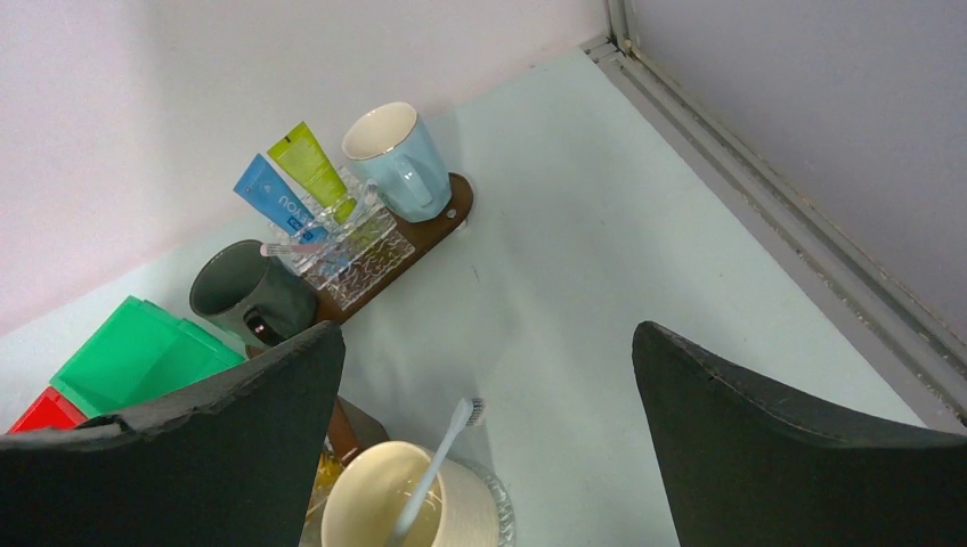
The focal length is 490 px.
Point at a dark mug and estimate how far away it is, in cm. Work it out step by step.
Pixel: (273, 299)
Opposite edges: (227, 330), (283, 265)
Apparent span = √((283 - 227)² + (330 - 265)²) = 86 px
Physical span ≈ 7.7 cm
Depth = focal length × physical span / apparent span = 490 × 7.7 / 86 = 43.9 cm
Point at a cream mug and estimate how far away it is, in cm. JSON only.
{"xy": [454, 523], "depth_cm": 29.8}
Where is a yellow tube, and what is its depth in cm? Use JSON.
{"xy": [297, 153], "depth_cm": 46.0}
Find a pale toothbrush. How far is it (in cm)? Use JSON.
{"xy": [468, 415], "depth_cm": 28.1}
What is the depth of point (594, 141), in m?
0.553
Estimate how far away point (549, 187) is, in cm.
53.8
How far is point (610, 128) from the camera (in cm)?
55.7
